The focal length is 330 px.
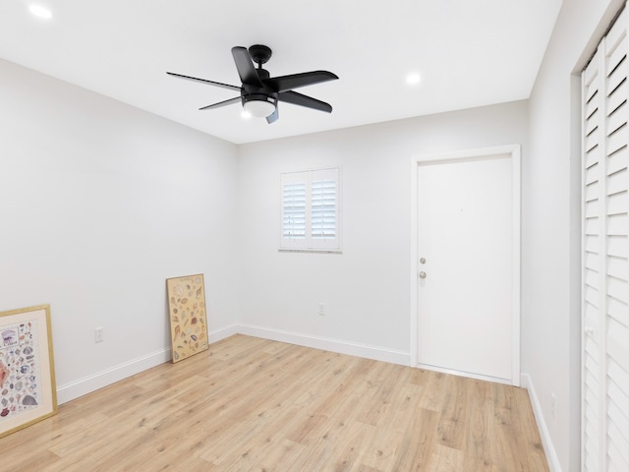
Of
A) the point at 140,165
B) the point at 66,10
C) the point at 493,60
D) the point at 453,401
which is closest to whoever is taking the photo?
the point at 66,10

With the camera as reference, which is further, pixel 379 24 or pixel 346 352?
pixel 346 352

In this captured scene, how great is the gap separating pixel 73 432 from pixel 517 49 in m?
3.91

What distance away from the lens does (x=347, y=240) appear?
365 centimetres

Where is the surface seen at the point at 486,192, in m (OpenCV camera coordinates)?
(1.60, -0.41, 3.03)

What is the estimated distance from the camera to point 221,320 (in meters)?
4.13

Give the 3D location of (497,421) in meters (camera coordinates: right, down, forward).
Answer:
(1.32, 1.34, 2.35)

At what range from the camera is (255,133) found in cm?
389

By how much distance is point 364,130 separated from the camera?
3.57 meters

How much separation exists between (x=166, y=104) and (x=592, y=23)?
3.07m

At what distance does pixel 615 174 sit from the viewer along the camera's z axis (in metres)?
1.16

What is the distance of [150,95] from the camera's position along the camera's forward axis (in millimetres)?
2855

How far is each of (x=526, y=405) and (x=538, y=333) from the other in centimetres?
64

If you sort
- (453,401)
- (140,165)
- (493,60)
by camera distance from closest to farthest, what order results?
(493,60), (453,401), (140,165)

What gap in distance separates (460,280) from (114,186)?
11.0 ft

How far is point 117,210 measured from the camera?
9.81 ft

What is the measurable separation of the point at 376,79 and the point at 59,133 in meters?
2.53

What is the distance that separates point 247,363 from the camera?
341cm

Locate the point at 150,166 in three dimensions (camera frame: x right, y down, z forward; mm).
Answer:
(-1657, -702, 3295)

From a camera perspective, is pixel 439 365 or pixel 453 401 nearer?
pixel 453 401

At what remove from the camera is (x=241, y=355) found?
363cm

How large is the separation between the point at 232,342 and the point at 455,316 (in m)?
2.60

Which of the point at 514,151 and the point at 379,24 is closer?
the point at 379,24
